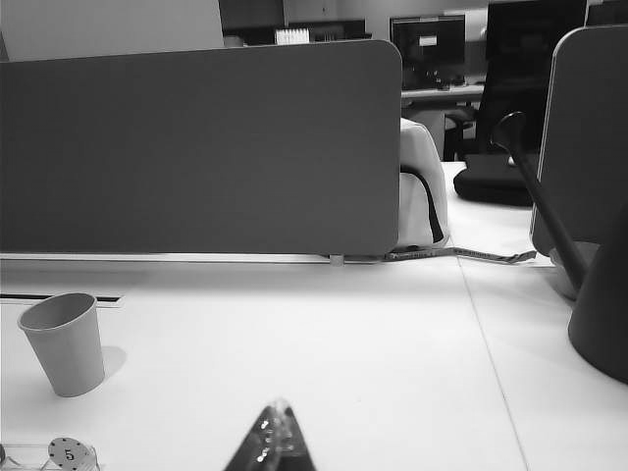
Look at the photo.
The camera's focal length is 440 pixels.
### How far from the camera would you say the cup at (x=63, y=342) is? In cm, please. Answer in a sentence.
It's about 45.0 cm away.

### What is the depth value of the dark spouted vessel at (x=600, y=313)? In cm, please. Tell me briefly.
Roughly 46.9 cm from the viewpoint.

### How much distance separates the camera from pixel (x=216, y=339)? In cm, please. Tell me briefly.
Looks like 56.3 cm.

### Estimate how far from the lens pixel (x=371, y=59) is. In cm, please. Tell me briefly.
60.7 cm, roughly.

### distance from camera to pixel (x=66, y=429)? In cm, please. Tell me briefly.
Looks like 43.6 cm.

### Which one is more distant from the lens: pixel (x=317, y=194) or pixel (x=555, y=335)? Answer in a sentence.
Pixel (x=317, y=194), it's more distant.

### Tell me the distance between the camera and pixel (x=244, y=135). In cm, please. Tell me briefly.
Approximately 67.2 cm.

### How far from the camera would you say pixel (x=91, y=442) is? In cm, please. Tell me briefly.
Close to 42.0 cm.

